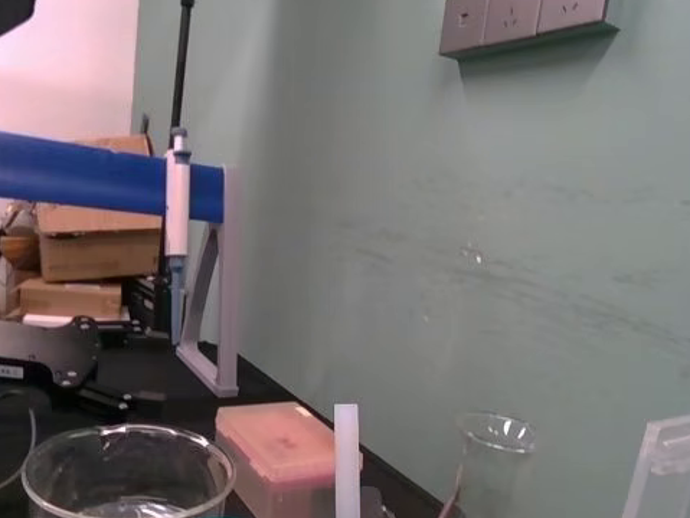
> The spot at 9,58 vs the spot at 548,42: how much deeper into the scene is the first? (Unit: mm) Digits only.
1636
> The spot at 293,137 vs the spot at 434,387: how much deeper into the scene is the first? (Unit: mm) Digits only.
409
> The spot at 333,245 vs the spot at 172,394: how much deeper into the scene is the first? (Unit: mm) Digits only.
493
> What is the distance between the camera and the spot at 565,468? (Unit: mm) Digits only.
691
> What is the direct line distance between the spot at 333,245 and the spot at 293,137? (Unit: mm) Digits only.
306
